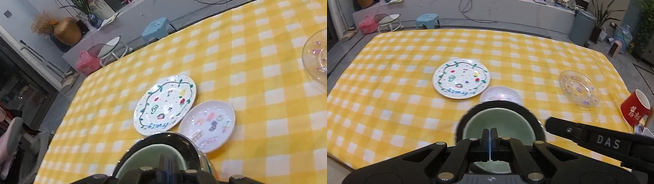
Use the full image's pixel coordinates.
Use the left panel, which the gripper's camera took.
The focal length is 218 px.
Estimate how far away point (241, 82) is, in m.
0.369
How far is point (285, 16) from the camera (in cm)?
40.8
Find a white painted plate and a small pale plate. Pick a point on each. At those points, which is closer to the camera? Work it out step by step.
White painted plate: pixel (165, 105), depth ≈ 44.5 cm
Small pale plate: pixel (208, 125), depth ≈ 35.0 cm
Depths: 35.0 < 44.5
Closer to the camera: small pale plate
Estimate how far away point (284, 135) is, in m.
0.262
